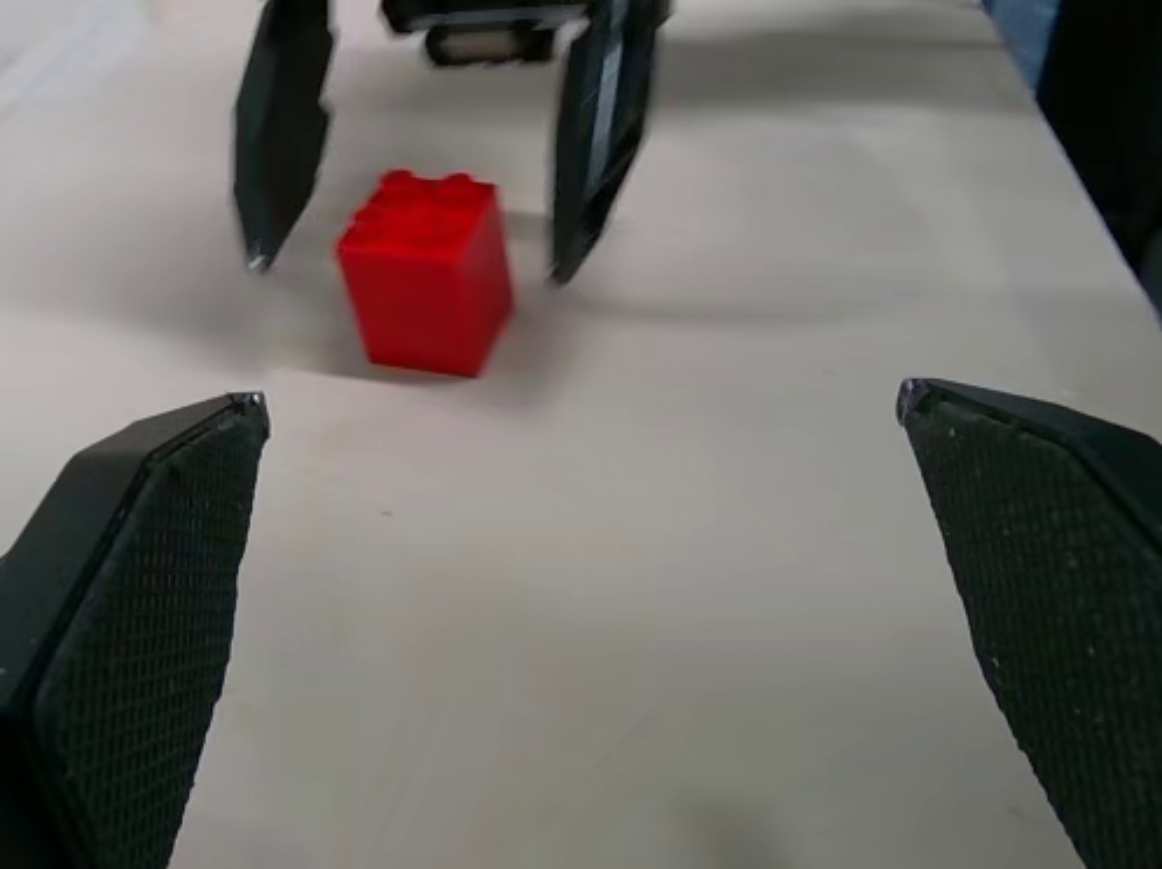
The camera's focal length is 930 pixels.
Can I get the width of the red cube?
1.7 in
